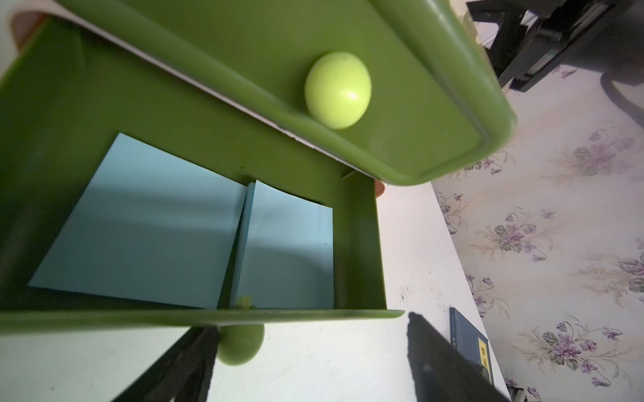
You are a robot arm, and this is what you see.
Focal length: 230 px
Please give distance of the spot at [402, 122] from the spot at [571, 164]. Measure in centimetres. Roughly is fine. 63 cm
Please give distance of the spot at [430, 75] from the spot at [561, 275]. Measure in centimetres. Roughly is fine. 67 cm
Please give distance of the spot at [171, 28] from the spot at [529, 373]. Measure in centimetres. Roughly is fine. 83 cm
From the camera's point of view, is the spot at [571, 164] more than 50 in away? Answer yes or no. no
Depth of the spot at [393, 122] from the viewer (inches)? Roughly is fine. 5 in
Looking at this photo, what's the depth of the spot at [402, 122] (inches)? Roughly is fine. 5 in
